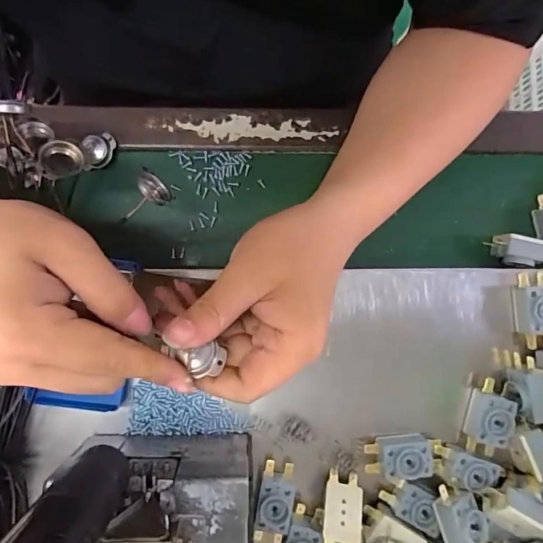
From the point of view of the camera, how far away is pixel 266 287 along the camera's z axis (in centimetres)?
22.0

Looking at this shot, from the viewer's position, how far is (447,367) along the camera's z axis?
35.0cm

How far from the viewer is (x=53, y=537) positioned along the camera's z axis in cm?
16.3

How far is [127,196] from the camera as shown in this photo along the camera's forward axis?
1.168 feet

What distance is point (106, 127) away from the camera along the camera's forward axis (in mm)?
343

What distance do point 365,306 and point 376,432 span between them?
3.96 inches

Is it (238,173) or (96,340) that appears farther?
(238,173)

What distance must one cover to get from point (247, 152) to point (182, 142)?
0.184 feet

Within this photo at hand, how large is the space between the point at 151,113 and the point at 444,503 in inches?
15.00

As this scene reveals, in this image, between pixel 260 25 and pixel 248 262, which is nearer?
pixel 248 262

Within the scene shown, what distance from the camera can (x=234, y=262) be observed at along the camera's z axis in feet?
0.750

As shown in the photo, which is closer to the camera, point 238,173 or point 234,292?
point 234,292

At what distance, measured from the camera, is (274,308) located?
22.2 cm

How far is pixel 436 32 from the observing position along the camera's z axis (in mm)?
308

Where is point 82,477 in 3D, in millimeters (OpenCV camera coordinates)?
(-93, 101, 204)

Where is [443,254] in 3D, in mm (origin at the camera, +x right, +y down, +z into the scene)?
(149, -15, 368)

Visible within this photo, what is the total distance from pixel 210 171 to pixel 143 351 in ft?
0.653

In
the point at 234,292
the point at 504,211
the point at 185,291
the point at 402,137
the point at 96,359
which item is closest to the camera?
the point at 96,359

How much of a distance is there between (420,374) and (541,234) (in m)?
0.160

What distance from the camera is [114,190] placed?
0.355 metres

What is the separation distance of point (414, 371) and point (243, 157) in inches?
9.00

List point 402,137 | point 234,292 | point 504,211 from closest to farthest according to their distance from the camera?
point 234,292
point 402,137
point 504,211

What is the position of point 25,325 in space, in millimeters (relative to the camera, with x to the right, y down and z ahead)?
(-102, 22, 168)
